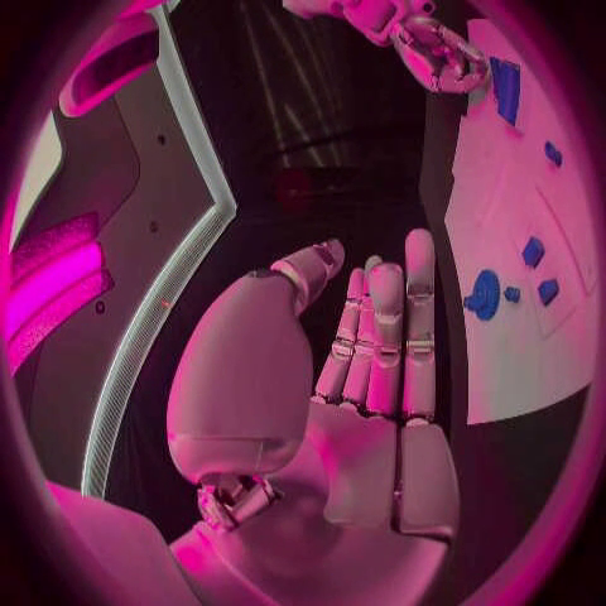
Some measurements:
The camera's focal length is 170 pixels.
the surface at x=321, y=158 z distance from camera (m) = 1.164
lens-to-surface at x=317, y=174 distance (m) = 1.221
3D distance between the surface at x=304, y=139 and the surface at x=188, y=236 (m) = 1.119
the surface at x=325, y=155 range from camera (m) = 1.140
the surface at x=154, y=237 depth value (m) = 0.919
